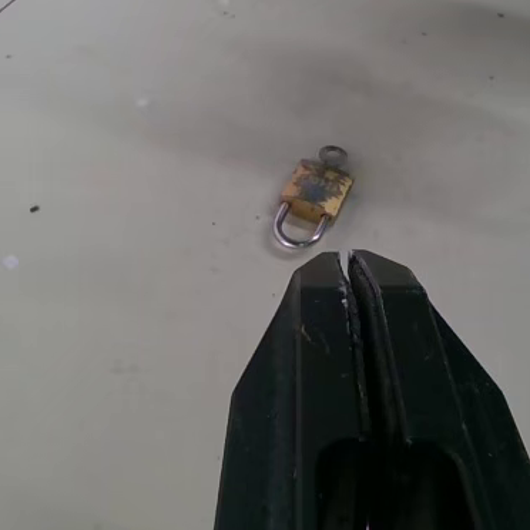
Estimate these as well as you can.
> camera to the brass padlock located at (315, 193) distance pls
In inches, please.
8 inches
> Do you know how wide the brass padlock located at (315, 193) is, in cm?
2 centimetres
